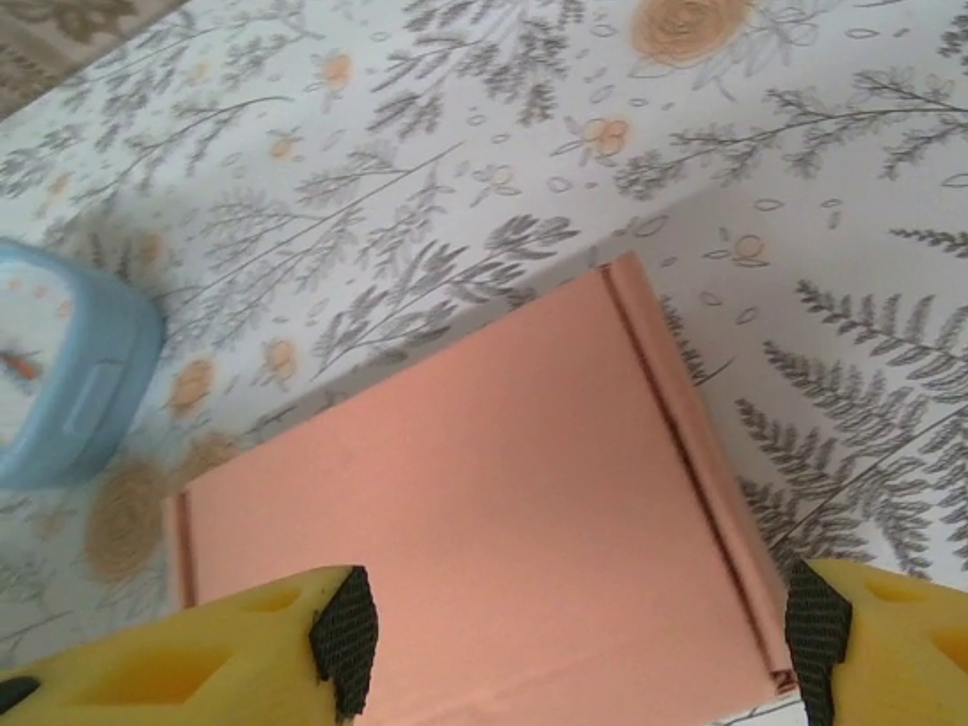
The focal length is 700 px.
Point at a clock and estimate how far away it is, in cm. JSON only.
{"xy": [80, 332], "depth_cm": 25.4}
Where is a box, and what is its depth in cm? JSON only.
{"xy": [535, 499], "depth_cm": 16.0}
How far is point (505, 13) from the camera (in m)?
0.276
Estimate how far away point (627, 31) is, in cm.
24.9
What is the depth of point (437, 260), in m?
0.248
